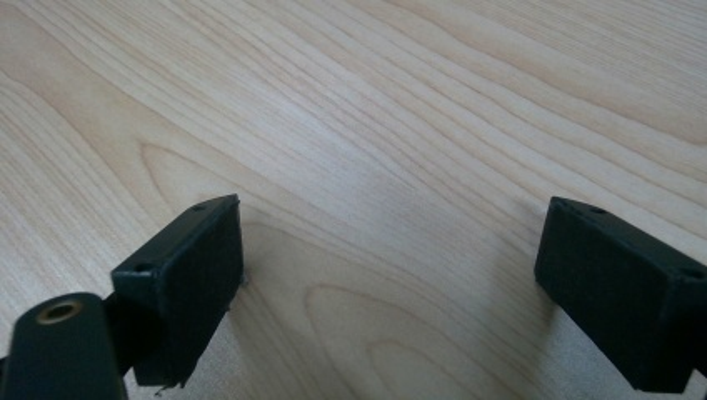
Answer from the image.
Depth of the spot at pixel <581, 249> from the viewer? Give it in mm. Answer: Around 75 millimetres.
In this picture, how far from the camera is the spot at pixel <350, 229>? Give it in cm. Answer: Depth: 10.6 centimetres.
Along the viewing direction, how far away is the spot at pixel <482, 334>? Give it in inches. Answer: I'd say 3.6 inches.
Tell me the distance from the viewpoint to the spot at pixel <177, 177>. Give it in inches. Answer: Its depth is about 4.5 inches.
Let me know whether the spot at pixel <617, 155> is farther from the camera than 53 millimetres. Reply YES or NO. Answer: YES.
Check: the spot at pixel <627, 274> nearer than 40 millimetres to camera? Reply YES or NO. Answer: NO.
